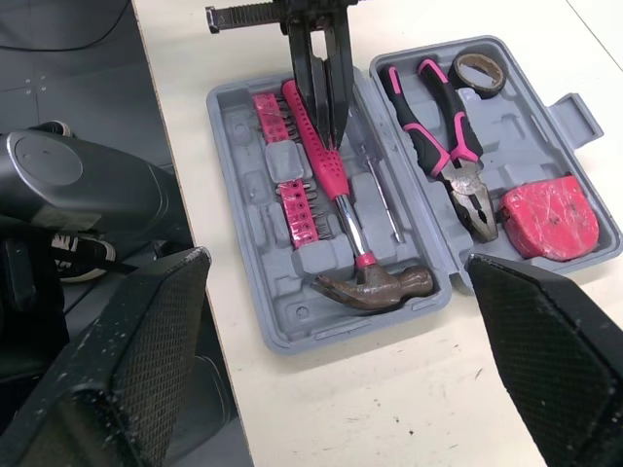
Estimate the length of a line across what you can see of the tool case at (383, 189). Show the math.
Physical span ≈ 25.2 cm
Edge pixels: (236, 224), (589, 141)
Span in pixels = √((589 − 236)² + (224 − 141)²) = 363 px
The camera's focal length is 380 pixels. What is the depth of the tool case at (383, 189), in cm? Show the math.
Distance from the camera = focal length × physical span / span in pixels = 380 × 25.2 / 363 = 26.4 cm
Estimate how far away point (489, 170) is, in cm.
27.1
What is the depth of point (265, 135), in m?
0.267
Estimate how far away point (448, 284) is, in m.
0.231
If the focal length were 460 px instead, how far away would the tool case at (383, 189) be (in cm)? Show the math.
Distance from the camera = focal length × physical span / span in pixels = 460 × 25.2 / 363 = 31.9 cm
